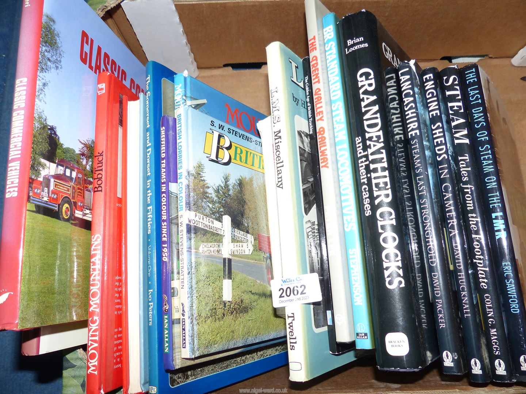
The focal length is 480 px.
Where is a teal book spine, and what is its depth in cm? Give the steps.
Position in the image: (346, 186)
Opposite edges: (331, 13), (365, 347)
Apparent size = √((365 - 331)² + (347 - 13)²) = 336 px
Physical size ≈ 27.3 cm
Depth = focal length × physical size / apparent size = 480 × 27.3 / 336 = 39.0 cm
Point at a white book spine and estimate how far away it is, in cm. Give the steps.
Position in the image: (285, 197)
Opposite edges: (274, 42), (298, 378)
Apparent size = √((298 - 274)² + (378 - 42)²) = 337 px
Physical size ≈ 27.9 cm
Depth = focal length × physical size / apparent size = 480 × 27.9 / 337 = 39.7 cm
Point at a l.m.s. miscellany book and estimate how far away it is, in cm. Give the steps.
Position in the image: (298, 212)
Opposite edges: (282, 45), (311, 378)
Apparent size = √((311 - 282)² + (378 - 45)²) = 334 px
Physical size ≈ 27.9 cm
Depth = focal length × physical size / apparent size = 480 × 27.9 / 334 = 40.1 cm
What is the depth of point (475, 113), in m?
0.428
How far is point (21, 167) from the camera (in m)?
0.352
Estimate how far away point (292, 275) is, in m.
0.384
